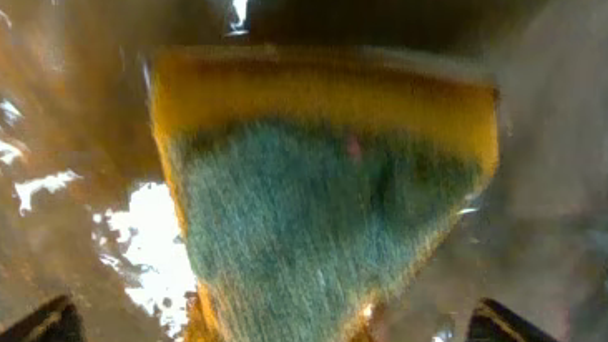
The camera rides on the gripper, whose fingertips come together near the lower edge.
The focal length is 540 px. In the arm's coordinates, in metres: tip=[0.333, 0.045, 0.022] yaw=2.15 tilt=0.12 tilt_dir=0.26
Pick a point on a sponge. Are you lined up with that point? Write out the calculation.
Sponge: pixel (319, 200)
Where the gripper would land: (271, 326)
Gap right in the picture ≈ 0.007 m
Gap up in the picture ≈ 0.029 m
Picture right, in the arm's axes = (cos(yaw), sin(yaw)) = (cos(2.15), sin(2.15)) = (-0.547, 0.837)
Picture up, in the arm's axes = (-sin(yaw), cos(yaw)) = (-0.837, -0.547)
Move = gap right × picture right + gap up × picture up = 0.007 × (-0.547, 0.837) + 0.029 × (-0.837, -0.547) = (-0.028, -0.010) m
Target = tip + move = (0.333, 0.045) + (-0.028, -0.010) = (0.305, 0.035) m
Length of the move = √((-0.028)² + (-0.010)²) = 0.030 m
Lined up (within 0.02 m)? 0.030 ≥ 0.02, so no
